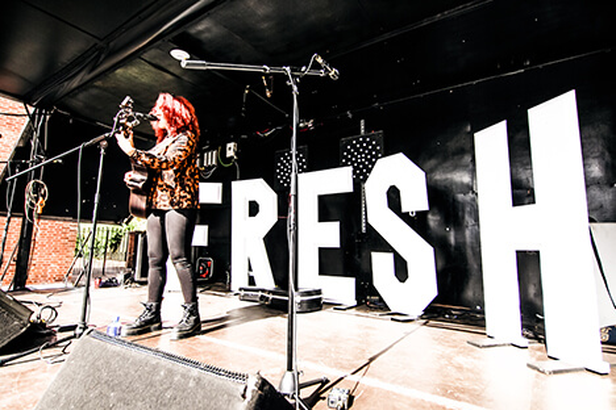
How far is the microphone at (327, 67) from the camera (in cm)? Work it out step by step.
Opposite edges: (312, 57), (338, 77)
Actual size across the line of sight ≈ 19.9 cm
Size in pixels = √((338 - 312)² + (77 - 57)²) = 33 px
Focal length ≈ 300 px
Depth = focal length · actual size / size in pixels = 300 · 19.9 / 33 = 180.9 cm
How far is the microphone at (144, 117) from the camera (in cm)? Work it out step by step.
Opposite edges: (134, 116), (157, 119)
Actual size across the line of sight ≈ 16.7 cm
Size in pixels = √((157 - 134)² + (119 - 116)²) = 23 px
Depth = focal length · actual size / size in pixels = 300 · 16.7 / 23 = 217.8 cm
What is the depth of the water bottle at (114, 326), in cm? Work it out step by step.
Opposite edges: (116, 316), (116, 336)
Actual size across the line of sight ≈ 14.3 cm
Size in pixels = 336 - 316 = 20 px
Depth = focal length · actual size / size in pixels = 300 · 14.3 / 20 = 214.5 cm
